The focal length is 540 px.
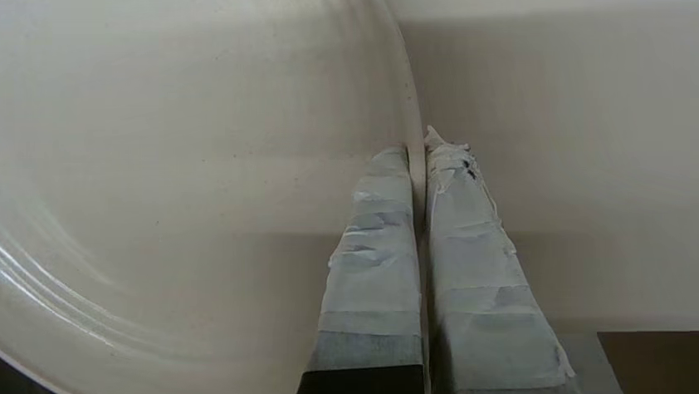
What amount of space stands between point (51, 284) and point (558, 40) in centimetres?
19.5

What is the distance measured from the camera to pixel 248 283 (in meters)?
0.189

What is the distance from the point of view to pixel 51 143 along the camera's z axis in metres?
0.187

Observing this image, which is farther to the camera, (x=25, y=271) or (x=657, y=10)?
(x=25, y=271)

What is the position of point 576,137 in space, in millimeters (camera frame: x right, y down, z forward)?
(72, -19, 166)

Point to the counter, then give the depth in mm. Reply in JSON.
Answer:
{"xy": [629, 135], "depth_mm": 164}

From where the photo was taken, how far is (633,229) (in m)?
0.177

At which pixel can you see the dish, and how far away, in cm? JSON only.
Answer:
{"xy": [114, 160], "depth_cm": 18.8}

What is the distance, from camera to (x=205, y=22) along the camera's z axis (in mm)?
161

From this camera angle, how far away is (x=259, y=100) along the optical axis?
6.59 inches

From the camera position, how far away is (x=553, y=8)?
6.00 inches

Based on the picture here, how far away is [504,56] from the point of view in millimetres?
160

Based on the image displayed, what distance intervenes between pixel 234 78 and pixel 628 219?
137 millimetres

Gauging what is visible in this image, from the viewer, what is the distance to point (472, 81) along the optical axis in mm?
164

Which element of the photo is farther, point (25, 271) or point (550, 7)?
point (25, 271)

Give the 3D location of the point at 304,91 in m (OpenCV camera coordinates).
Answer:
(-0.014, -0.032, 0.161)

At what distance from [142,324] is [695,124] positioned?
20.0 centimetres

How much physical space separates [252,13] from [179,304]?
106 mm
